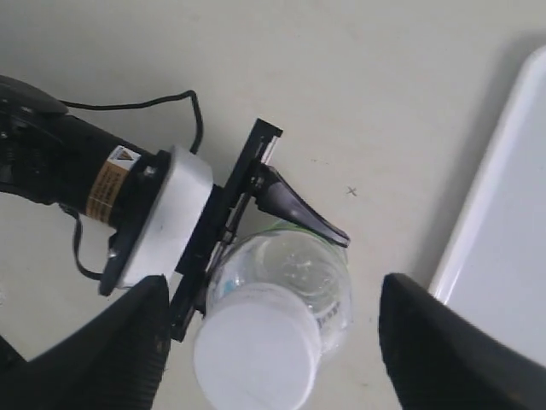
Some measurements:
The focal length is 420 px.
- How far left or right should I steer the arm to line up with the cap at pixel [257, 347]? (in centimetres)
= left 0.6
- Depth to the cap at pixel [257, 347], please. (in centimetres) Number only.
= 12.6
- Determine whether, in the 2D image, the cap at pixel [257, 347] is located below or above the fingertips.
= below
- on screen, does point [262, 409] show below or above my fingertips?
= below
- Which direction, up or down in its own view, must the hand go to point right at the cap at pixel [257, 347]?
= down
